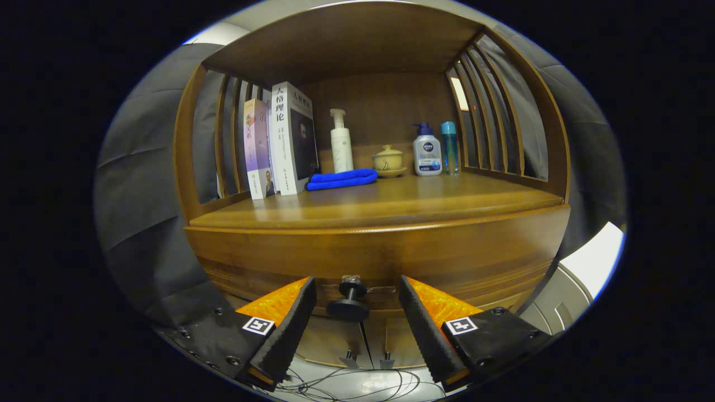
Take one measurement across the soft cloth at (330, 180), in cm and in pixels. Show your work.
Real size ≈ 13.5 cm
Edges: (306, 183), (377, 175)
Apparent size = sqrt((377 - 306)^2 + (183 - 175)^2) = 71 px
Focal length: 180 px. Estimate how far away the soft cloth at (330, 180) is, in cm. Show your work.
Depth = focal length * real size / apparent size = 180 * 13.5 / 71 = 34.2 cm
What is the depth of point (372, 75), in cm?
39.3
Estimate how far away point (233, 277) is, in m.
0.179
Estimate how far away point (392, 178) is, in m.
0.396
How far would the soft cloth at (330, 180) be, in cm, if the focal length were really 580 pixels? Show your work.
Depth = focal length * real size / apparent size = 580 * 13.5 / 71 = 110.3 cm
